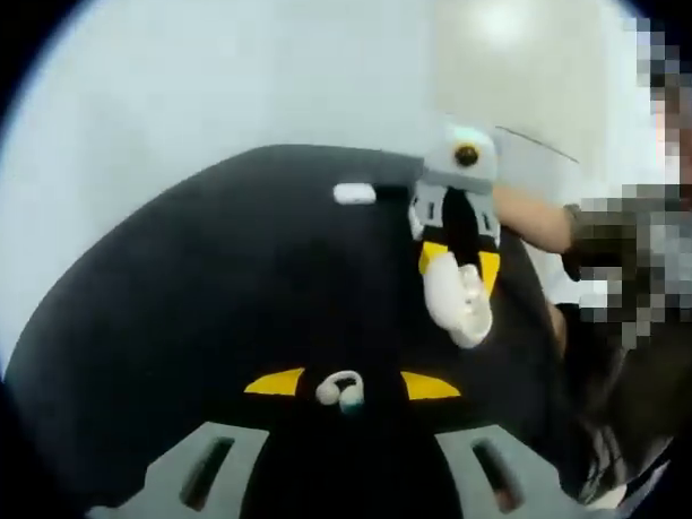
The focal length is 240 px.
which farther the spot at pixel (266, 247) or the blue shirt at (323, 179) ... No blue shirt in view.
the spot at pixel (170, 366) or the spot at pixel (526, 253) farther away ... The spot at pixel (526, 253).
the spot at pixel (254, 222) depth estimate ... 27.9 centimeters.
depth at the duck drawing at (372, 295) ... Not found.
